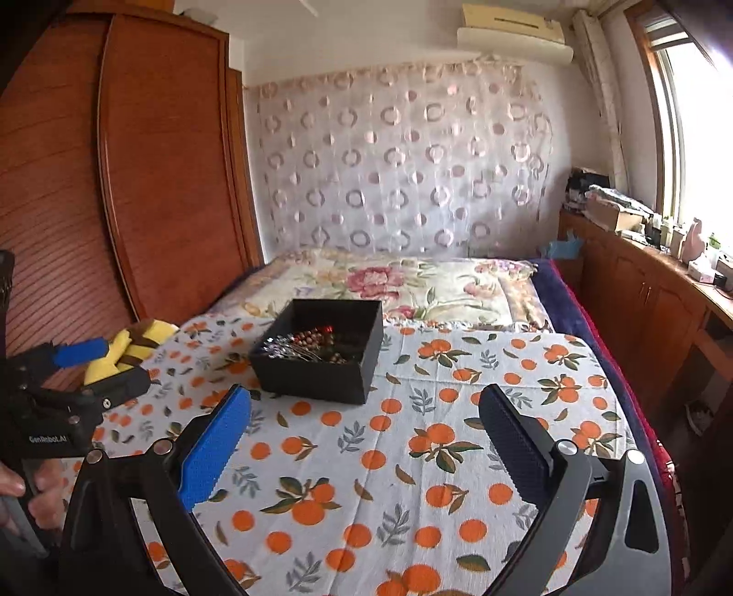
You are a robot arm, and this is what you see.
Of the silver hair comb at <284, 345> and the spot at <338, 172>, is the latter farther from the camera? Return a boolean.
true

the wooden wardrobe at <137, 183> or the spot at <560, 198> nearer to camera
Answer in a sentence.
Between the wooden wardrobe at <137, 183> and the spot at <560, 198>, the one closer to the camera is the wooden wardrobe at <137, 183>.

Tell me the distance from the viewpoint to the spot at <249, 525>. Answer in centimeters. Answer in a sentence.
As far as I can tell, the spot at <249, 525> is 16.6 cm from the camera.

